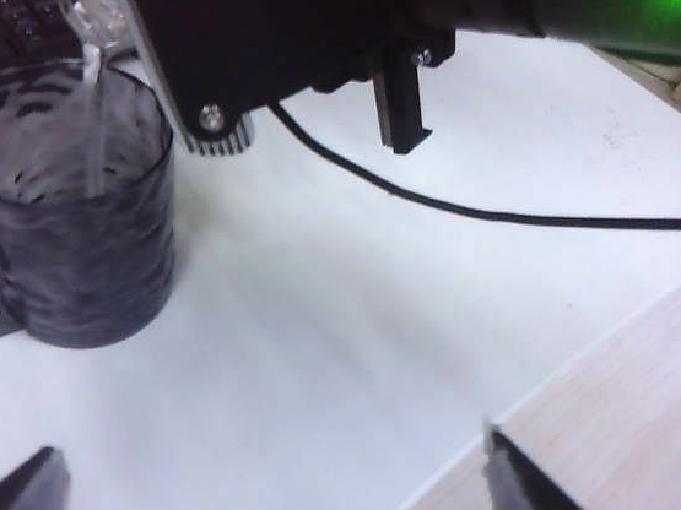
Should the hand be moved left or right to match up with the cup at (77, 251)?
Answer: left
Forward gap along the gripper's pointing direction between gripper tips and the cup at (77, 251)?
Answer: 0.100m
